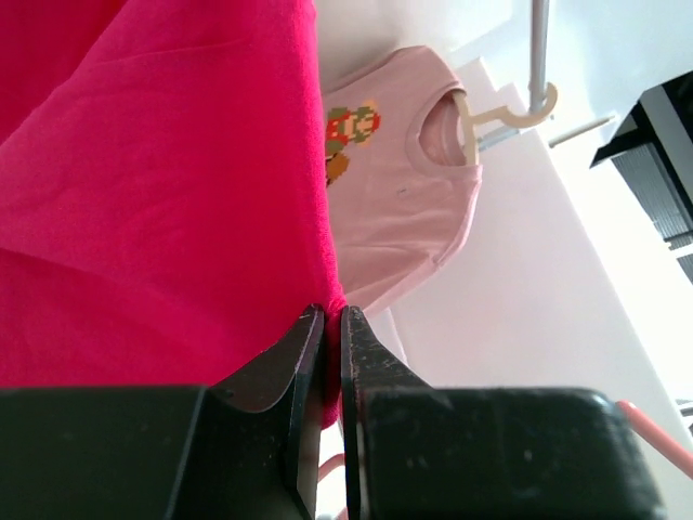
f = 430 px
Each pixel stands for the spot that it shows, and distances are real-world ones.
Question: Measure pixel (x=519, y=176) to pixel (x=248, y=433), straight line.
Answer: About 31.1 inches.

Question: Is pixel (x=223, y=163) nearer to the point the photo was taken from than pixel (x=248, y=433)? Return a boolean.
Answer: False

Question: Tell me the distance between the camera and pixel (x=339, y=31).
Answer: About 25.7 inches.

